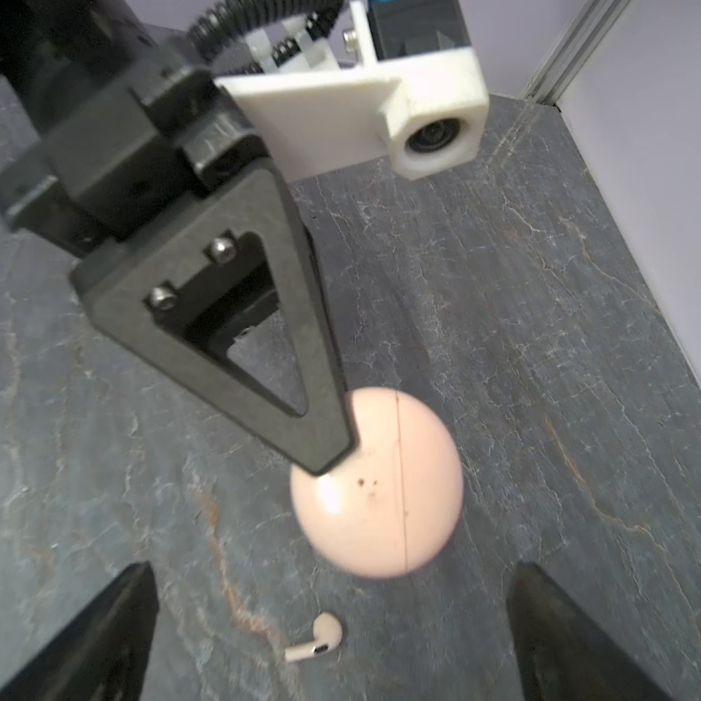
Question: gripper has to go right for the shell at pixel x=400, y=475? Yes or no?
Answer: yes

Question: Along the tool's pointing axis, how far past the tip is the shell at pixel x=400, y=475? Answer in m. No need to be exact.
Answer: 0.03

